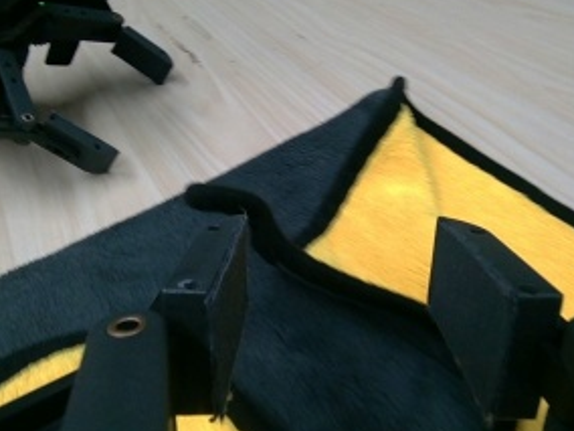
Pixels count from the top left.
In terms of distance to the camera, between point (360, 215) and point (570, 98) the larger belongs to point (570, 98).
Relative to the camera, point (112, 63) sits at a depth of 36 cm.
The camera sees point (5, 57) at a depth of 24 cm.
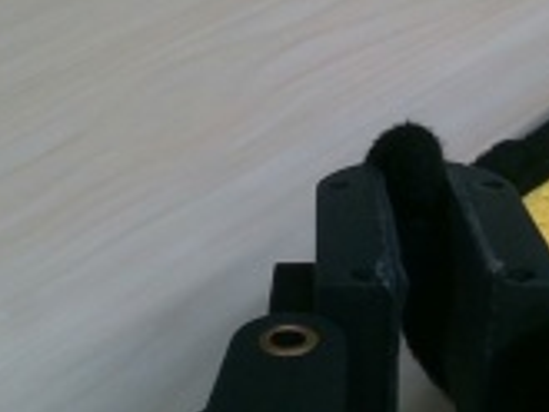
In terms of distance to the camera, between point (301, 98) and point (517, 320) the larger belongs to point (301, 98).
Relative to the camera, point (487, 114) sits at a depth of 19 cm.
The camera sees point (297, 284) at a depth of 9 cm.
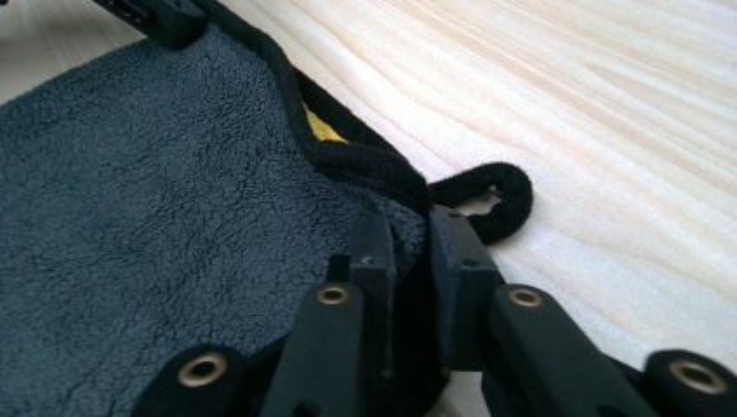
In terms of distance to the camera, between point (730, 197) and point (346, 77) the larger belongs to point (346, 77).
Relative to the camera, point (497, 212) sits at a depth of 10 cm.
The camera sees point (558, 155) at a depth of 13 cm.
